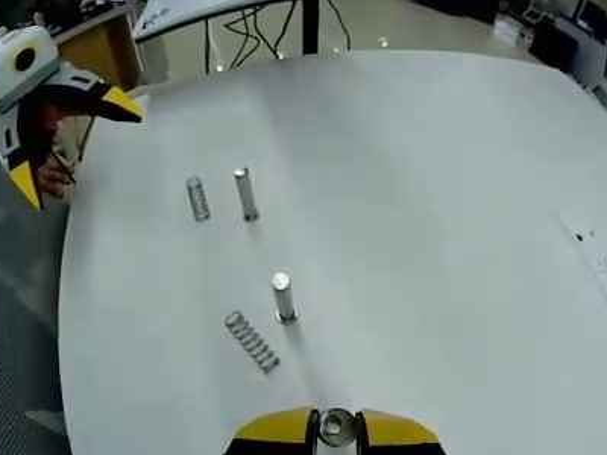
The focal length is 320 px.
<question>Work out how far pixel 140,349 is from the camera's viewpoint.</question>
<answer>0.229 m</answer>
<question>Compare the depth of pixel 545,191 and pixel 284,88. Which is farther?</question>
<answer>Pixel 284,88</answer>
<question>Work out how far pixel 249,251 is from the camera's viewpoint.</question>
<answer>0.283 m</answer>
<question>Could you estimate how far pixel 519,429 is from the camera?</question>
<answer>0.175 m</answer>
